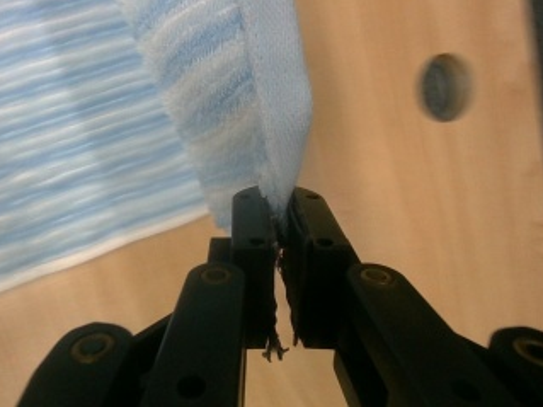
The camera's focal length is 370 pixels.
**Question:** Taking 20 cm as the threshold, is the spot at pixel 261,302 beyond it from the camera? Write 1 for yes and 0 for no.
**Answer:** 0

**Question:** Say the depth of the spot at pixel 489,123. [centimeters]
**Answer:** It's about 30.0 cm away.

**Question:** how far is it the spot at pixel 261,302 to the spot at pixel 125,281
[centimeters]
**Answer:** About 16.7 cm.

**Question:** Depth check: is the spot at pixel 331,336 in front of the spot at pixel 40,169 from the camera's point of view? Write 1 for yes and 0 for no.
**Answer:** 1

